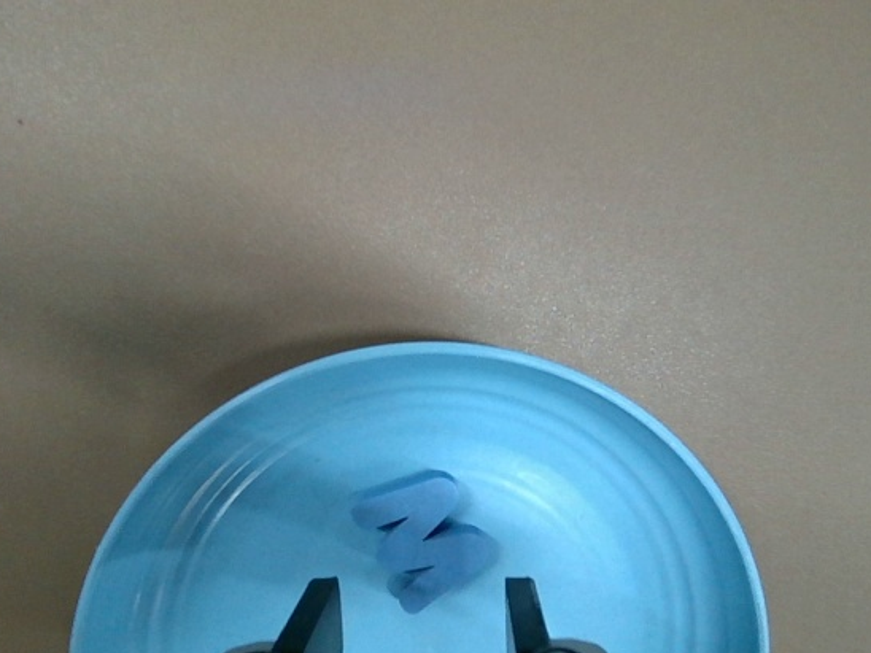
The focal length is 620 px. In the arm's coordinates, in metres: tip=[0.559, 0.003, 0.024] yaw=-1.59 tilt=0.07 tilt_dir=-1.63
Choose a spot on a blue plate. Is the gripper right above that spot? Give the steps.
Blue plate: at (598, 507)
Spot straight below the gripper: (421, 576)
Error right in the image ≈ 0.055 m
Error up in the image ≈ 0.018 m
Image right, in the arm's axes = (cos(yaw), sin(yaw)) = (cos(-1.59), sin(-1.59)) = (-0.019, -1.000)
Image up, in the arm's axes = (-sin(yaw), cos(yaw)) = (1.000, -0.019)
Move = error right × image right + error up × image up = 0.055 × (-0.019, -1.000) + 0.018 × (1.000, -0.019) = (0.017, -0.055) m
New position = tip + move = (0.559, 0.003) + (0.017, -0.055) = (0.576, -0.052) m
Length of the move = √(0.017² + (-0.055)²) = 0.058 m
Lined up (within 0.02 m)? 0.058 ≥ 0.02, so no
